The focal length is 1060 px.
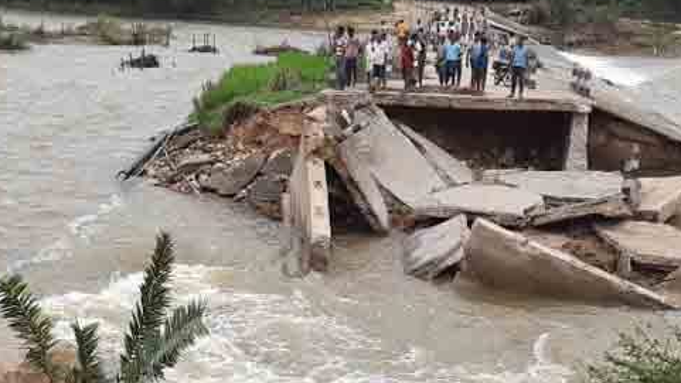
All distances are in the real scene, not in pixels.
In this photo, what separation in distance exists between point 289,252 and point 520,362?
497cm

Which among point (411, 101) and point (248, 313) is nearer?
point (248, 313)

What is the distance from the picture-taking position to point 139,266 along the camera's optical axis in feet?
47.1

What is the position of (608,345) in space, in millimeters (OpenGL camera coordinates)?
(2919, -1683, -11400)

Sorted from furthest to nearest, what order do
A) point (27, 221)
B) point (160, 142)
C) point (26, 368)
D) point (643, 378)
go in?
point (160, 142) > point (27, 221) > point (26, 368) > point (643, 378)

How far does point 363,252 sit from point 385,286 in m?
1.57

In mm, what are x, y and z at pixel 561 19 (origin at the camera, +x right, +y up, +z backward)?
(13210, 10303, -63417)

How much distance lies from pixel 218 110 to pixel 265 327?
1043 centimetres

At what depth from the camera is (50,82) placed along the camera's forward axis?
115 ft

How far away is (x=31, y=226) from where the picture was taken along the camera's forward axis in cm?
1686

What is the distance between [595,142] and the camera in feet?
71.2

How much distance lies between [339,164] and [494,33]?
28.1 meters

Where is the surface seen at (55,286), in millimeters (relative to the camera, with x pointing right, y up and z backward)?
(-3581, -1200, -13428)

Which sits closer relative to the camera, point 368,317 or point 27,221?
point 368,317

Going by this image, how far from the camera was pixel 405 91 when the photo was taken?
19654 mm

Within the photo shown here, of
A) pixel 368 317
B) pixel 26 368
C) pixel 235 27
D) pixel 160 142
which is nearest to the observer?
pixel 26 368

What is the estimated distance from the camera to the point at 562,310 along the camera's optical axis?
1258 cm

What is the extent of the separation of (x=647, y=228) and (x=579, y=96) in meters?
6.11

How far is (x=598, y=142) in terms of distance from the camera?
21719 millimetres

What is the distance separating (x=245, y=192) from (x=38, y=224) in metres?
3.45

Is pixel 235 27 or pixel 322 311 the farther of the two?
pixel 235 27

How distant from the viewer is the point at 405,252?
1477 centimetres

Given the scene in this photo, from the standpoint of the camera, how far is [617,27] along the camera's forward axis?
63095mm
